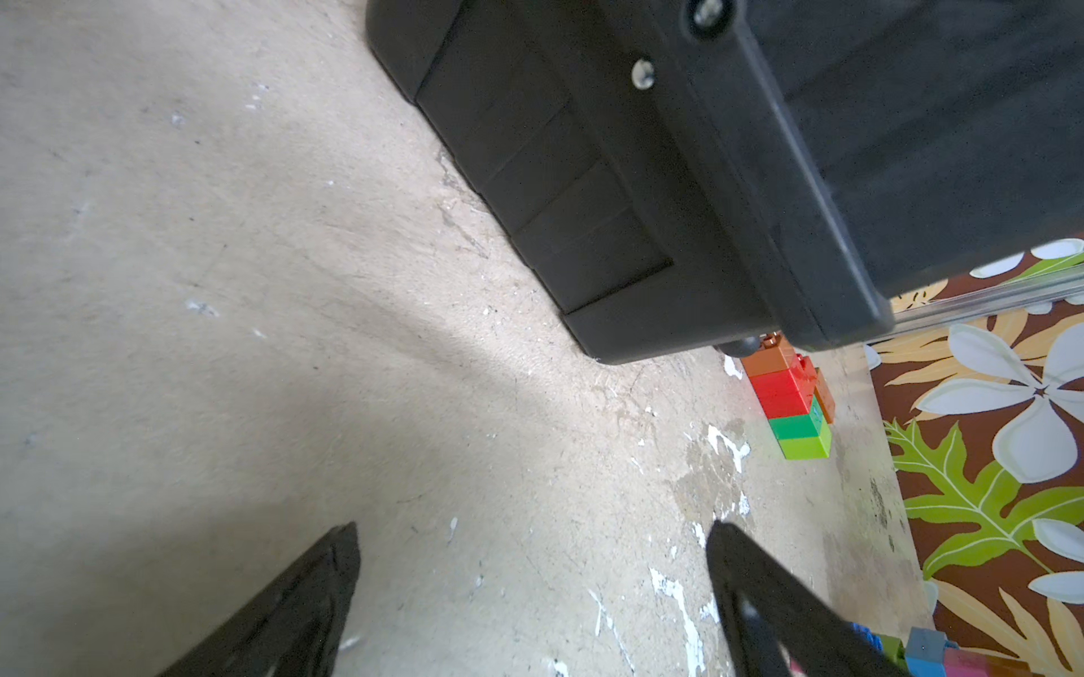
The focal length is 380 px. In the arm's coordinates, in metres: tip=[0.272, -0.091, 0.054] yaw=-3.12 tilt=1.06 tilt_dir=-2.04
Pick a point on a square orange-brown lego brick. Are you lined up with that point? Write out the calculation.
Square orange-brown lego brick: pixel (773, 358)
Going straight down, the gripper lands at: (450, 537)
Offset right in the image ≈ 0.260 m
Offset up in the image ≈ 0.111 m
Image right, in the arm's axes = (cos(yaw), sin(yaw)) = (cos(-3.12), sin(-3.12)) = (-1.000, -0.022)
Image up, in the arm's axes = (-sin(yaw), cos(yaw)) = (0.022, -1.000)
Move = offset right * image right + offset up * image up = 0.260 * (-1.000, -0.022) + 0.111 * (0.022, -1.000) = (-0.258, -0.117) m
New position = tip + move = (0.272, -0.091) + (-0.258, -0.117) = (0.014, -0.208) m
Distance to move = sqrt((-0.258)^2 + (-0.117)^2) = 0.283 m
Lined up (within 0.02 m)? 0.283 >= 0.02, so no
